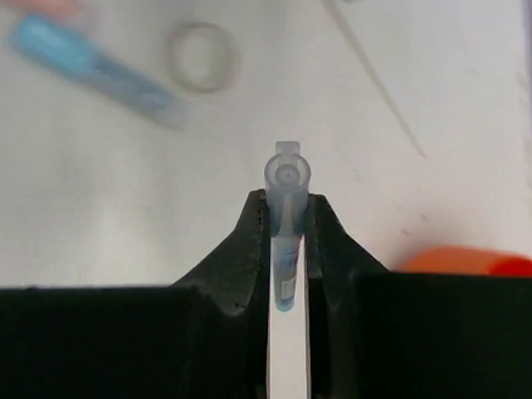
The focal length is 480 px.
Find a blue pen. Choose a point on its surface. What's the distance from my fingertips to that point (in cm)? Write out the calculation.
Where the fingertips would meet: pixel (286, 206), depth ~ 14.9 cm
Blue pen: pixel (50, 43), depth ~ 28.8 cm
Ahead = object depth - fingertip depth = 28.8 - 14.9 = 13.9 cm
Right of the fingertips ~ -14.5 cm
Down from the fingertips ~ -7.6 cm
Distance = sqrt(ahead**2 + right**2 + down**2) = sqrt(13.9**2 + (-14.5)**2 + (-7.6)**2) = 21.5 cm
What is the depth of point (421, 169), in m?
0.456
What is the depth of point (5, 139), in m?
0.286
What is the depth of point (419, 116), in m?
0.458
